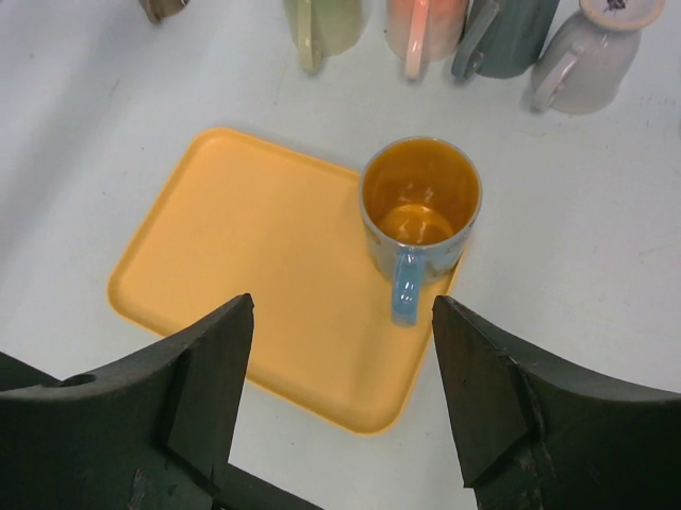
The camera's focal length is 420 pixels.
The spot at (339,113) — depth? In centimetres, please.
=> Close to 45.4 centimetres.
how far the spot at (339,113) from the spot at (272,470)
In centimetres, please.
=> About 35.9 centimetres.
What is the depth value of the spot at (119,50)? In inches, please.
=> The spot at (119,50) sits about 20.5 inches away.
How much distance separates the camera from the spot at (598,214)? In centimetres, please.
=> Close to 38.7 centimetres.
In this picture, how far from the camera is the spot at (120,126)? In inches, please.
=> Its depth is about 19.0 inches.
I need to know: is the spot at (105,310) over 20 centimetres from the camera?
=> yep
